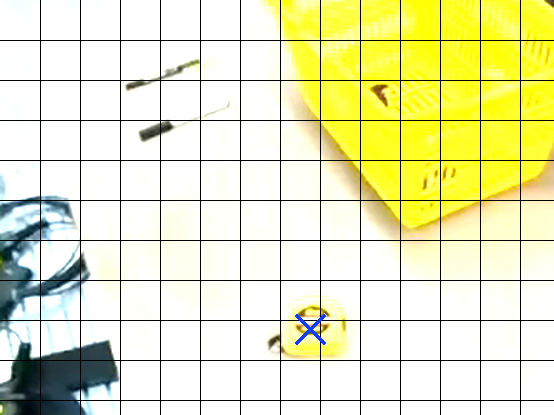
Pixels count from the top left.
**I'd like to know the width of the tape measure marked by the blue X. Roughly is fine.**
Looks like 6 cm.

